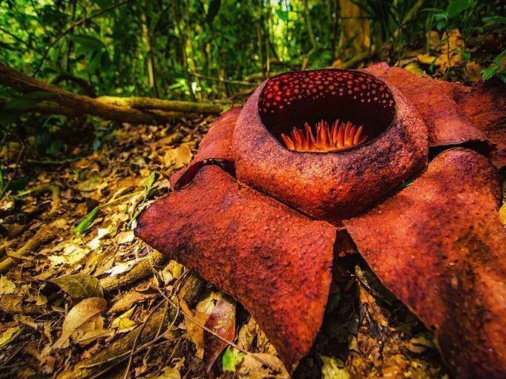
Prompt: For my lab report, what is the width of the dry fallen leaf at (219,328)? No need to be exact. Write numbers in words.
Response: two inches

Prompt: What is the depth value of the rafflesia flower at (363,197)? No need to be exact. Write numbers in words.
Response: seventeen inches

